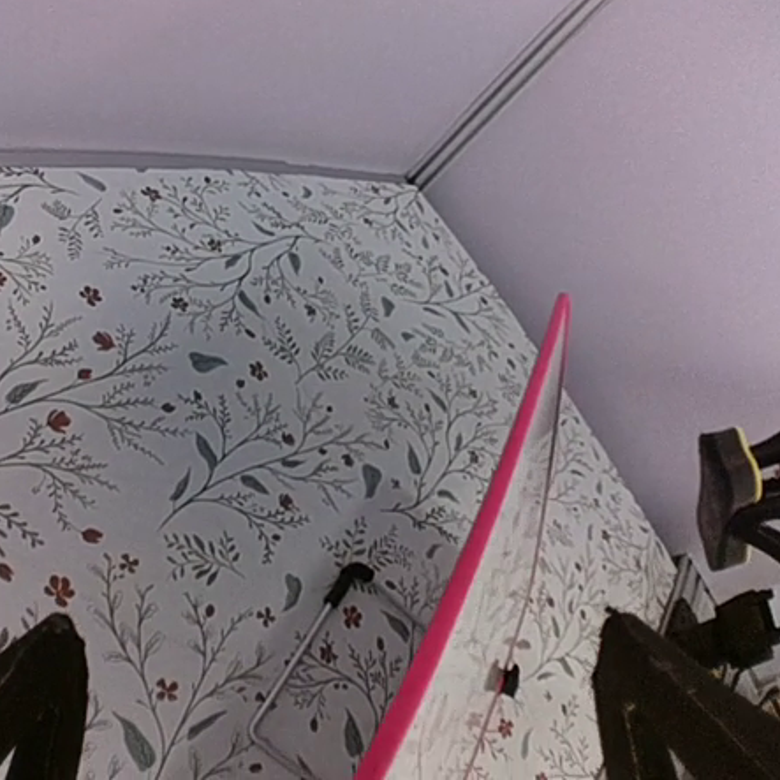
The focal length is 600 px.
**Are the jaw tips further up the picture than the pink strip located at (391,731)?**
Yes.

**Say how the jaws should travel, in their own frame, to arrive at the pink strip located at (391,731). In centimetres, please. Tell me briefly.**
Roughly 1.2 centimetres right, 4.2 centimetres down and 0.7 centimetres forward.

